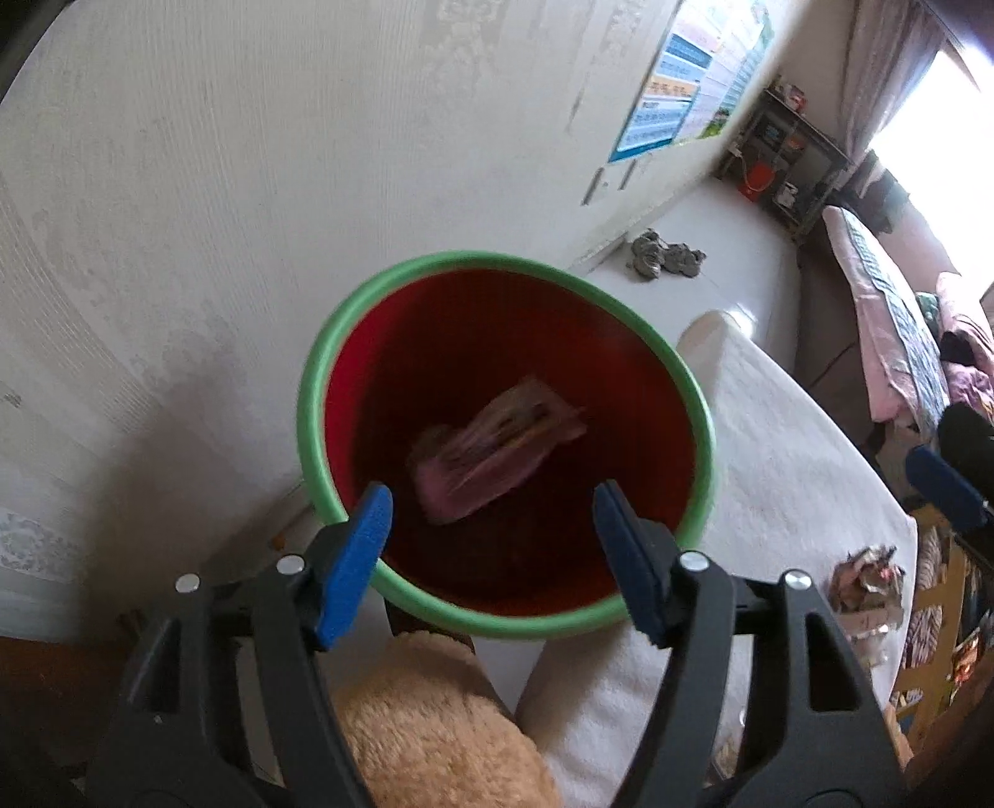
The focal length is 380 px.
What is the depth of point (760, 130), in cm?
154.1
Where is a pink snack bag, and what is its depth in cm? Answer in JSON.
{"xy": [497, 454], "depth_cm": 28.3}
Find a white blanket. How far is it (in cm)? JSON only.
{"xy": [776, 435], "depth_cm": 27.7}
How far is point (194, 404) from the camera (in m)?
0.248
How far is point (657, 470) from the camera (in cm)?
24.0
